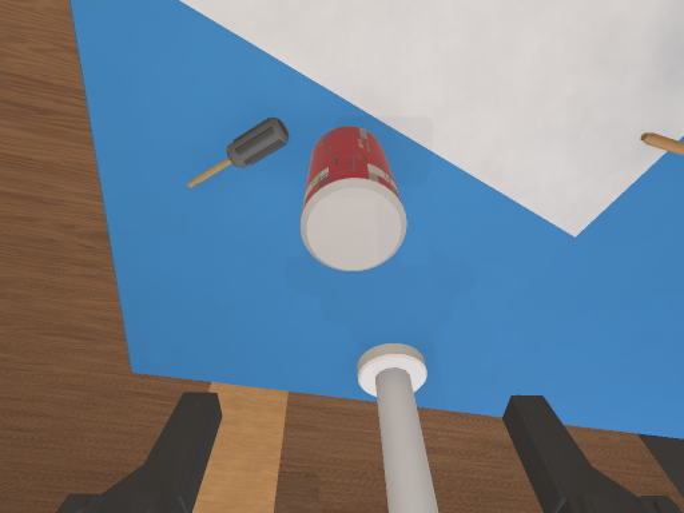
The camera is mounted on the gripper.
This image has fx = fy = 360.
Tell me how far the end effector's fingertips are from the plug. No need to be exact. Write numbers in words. Thirty-six centimetres.
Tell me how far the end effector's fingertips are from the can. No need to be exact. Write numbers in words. Twelve centimetres.
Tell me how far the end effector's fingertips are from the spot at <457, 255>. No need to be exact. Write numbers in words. Twenty-nine centimetres.
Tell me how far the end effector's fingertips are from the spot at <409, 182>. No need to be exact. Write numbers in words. Twenty-five centimetres.
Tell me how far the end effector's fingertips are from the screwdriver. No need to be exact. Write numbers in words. Twenty-three centimetres.
